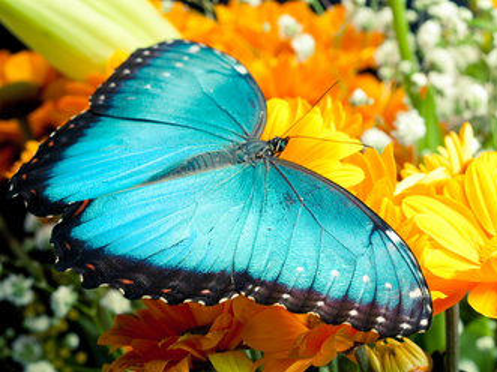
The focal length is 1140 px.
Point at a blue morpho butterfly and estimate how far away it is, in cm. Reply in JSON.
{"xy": [212, 203], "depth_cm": 27.8}
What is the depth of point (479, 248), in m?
0.269
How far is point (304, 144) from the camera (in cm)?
29.2
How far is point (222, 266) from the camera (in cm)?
25.5
